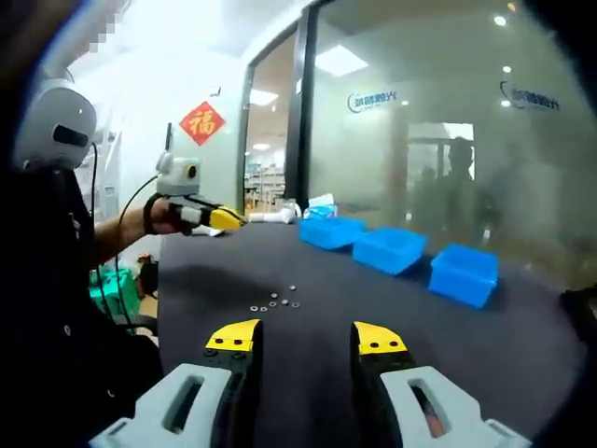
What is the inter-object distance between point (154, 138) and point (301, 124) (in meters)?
1.362

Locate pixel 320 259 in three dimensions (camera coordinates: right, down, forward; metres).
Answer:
(0.026, 0.063, 0.422)

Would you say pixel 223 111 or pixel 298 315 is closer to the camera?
pixel 298 315

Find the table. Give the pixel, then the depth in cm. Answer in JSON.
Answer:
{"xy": [373, 309], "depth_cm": 24.0}

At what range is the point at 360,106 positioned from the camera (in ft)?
2.268

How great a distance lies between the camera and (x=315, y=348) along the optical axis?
173 mm

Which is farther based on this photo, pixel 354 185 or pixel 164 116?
pixel 164 116

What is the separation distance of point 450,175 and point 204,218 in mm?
650

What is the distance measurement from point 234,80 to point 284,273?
6.683ft

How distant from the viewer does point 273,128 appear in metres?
1.399

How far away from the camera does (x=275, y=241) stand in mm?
535

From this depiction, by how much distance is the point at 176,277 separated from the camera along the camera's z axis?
28.4 centimetres

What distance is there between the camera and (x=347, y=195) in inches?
32.80

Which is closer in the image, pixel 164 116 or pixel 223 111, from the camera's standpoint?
pixel 164 116

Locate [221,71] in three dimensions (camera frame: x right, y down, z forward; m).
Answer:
(-0.860, -1.573, 1.339)

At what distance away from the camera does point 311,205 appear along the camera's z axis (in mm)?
857

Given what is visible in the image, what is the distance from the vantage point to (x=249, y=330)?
8.5cm

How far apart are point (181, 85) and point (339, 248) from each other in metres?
1.987
